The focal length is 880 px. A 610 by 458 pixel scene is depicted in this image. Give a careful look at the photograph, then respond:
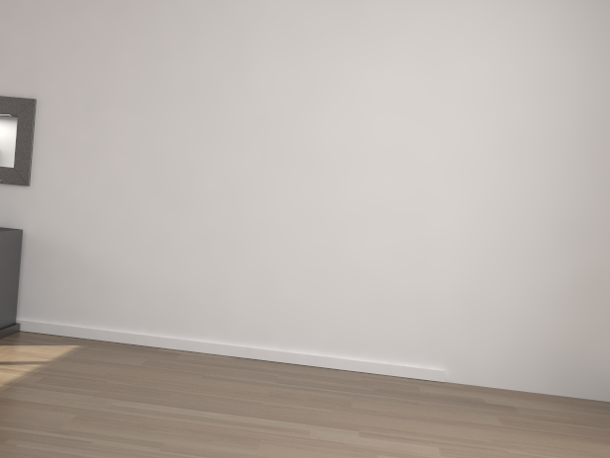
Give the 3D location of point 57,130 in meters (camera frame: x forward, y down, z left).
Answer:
(5.05, -0.57, 1.44)

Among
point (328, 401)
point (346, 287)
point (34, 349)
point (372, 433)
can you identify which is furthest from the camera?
point (346, 287)

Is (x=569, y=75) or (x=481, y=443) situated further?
(x=569, y=75)

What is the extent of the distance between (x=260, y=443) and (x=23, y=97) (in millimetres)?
2769

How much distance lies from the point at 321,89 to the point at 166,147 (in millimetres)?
942

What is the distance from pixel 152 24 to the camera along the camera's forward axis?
4.99m

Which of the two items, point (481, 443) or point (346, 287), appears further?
point (346, 287)

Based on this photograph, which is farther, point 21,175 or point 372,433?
point 21,175

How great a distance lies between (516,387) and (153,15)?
2922 mm

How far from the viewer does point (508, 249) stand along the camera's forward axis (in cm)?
489

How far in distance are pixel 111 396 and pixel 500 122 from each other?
256 centimetres

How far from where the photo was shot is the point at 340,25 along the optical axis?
16.1 ft

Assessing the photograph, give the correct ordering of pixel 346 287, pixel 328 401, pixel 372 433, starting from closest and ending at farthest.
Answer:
pixel 372 433 → pixel 328 401 → pixel 346 287

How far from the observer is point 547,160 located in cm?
486

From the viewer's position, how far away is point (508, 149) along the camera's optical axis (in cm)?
487

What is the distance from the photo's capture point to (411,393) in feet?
14.9

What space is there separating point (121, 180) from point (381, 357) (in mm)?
1803

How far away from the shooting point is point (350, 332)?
4.97 metres

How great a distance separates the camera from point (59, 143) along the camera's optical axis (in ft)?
16.6

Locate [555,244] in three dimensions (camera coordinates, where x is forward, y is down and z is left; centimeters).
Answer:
(488, 9, -136)

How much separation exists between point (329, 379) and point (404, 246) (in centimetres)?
86

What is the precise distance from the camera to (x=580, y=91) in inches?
191

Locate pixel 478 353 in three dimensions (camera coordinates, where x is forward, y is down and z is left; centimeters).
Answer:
(492, 69, -96)
